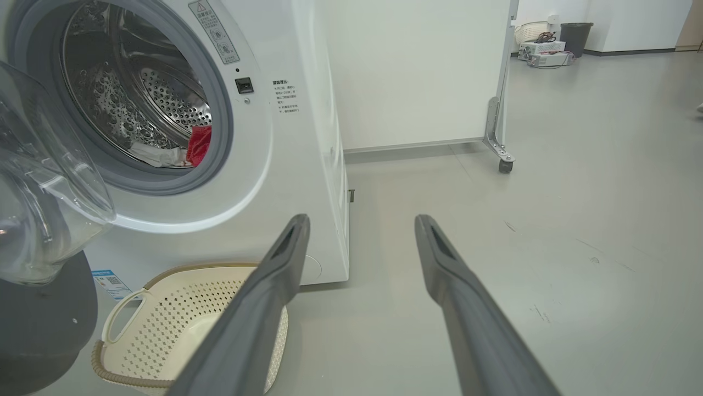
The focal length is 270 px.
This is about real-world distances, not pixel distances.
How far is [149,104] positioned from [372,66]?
647 millimetres

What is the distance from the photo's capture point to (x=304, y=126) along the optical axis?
15.32 inches

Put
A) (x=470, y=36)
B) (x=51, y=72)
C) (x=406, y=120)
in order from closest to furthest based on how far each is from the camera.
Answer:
(x=51, y=72) < (x=470, y=36) < (x=406, y=120)

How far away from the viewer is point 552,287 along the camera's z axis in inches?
21.33

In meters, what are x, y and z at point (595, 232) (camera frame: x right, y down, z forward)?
(0.606, 0.086, 0.649)

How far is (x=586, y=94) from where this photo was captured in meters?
1.497

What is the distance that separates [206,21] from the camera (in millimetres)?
326

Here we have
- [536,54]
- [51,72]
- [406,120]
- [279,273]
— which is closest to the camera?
[279,273]

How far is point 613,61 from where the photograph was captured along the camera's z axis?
6.953ft

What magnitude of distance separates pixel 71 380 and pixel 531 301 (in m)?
0.908

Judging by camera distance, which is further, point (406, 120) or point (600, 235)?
point (406, 120)

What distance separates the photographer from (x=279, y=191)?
17.65 inches

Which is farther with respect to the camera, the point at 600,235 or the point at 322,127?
the point at 600,235

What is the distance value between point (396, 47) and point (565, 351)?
87.6 cm

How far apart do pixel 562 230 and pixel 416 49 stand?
67.3 cm

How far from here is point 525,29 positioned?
247.5cm

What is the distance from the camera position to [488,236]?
0.688m

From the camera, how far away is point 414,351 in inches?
18.56

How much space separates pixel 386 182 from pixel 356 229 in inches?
10.16

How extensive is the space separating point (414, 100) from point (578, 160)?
617 millimetres

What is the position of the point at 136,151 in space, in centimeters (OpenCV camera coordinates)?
(-40.6, -8.7, 50.2)

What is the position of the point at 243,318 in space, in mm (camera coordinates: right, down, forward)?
(-25, 28, 63)

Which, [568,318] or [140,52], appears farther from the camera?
[140,52]
